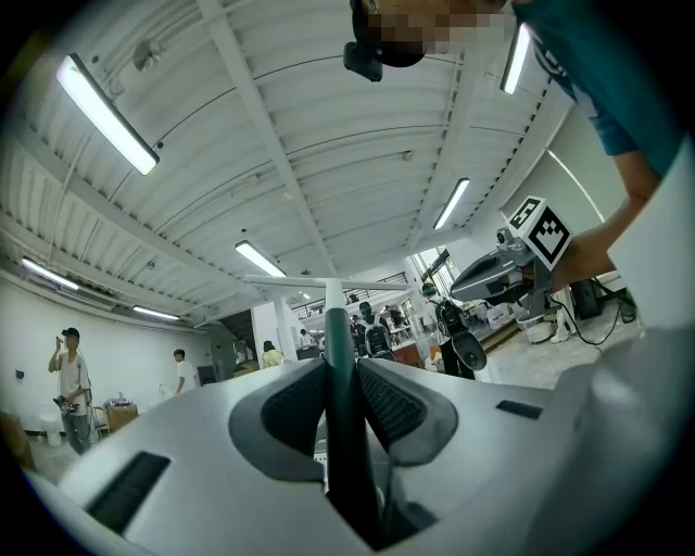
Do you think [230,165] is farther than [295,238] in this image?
No

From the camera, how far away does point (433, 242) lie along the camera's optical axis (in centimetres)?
414.7

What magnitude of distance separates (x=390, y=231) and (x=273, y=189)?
2452 mm

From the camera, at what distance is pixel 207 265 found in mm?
2277

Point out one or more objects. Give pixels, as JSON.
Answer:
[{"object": "squeegee", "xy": [333, 327]}]

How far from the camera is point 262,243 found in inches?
94.80

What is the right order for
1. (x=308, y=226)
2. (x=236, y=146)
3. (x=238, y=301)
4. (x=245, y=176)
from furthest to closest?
(x=238, y=301), (x=308, y=226), (x=245, y=176), (x=236, y=146)

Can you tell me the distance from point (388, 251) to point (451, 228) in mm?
2079

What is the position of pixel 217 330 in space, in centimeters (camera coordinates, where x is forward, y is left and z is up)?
(402.6, 382.4, -157.1)

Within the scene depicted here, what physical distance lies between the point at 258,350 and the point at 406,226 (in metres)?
4.585

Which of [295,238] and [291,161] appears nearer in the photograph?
[291,161]

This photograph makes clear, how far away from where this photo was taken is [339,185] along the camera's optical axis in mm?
1885

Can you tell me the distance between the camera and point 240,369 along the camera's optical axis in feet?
11.146

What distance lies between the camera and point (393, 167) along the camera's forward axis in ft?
6.017

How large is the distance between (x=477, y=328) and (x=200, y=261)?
6470mm

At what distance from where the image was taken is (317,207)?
2.144 metres

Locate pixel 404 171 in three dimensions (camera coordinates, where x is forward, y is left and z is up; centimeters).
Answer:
(192.3, -78.3, 144.8)

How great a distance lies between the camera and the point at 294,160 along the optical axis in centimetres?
140.5
